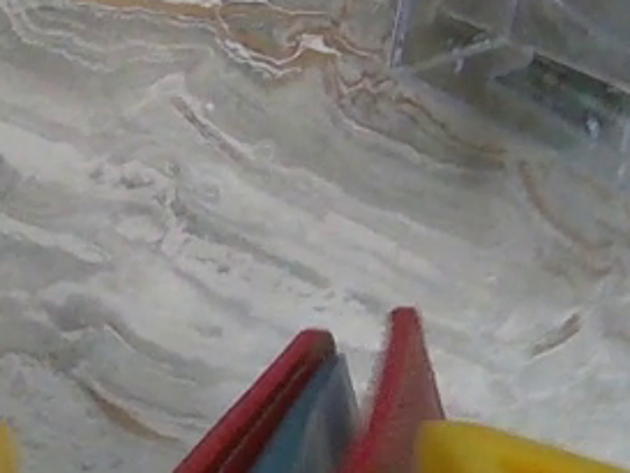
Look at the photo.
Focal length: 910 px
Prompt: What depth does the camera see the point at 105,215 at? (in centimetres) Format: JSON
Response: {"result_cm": 16}

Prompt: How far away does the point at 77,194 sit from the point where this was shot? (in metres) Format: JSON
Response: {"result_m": 0.16}

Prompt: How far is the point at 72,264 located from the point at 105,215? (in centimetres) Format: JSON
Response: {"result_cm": 1}

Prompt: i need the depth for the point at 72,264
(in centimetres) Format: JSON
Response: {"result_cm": 16}

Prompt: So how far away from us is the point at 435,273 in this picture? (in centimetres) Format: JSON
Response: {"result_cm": 23}

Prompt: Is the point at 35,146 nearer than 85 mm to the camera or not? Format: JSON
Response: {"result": false}

